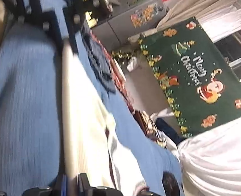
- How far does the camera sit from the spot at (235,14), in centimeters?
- Around 261.9 centimeters.
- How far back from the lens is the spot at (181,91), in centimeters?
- Around 235.8 centimeters.
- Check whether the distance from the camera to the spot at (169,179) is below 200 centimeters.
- Yes.
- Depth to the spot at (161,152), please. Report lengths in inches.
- Around 63.6 inches.
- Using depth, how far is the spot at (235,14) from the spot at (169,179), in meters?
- Around 2.651 meters.
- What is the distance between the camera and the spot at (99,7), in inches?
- Around 8.8 inches.
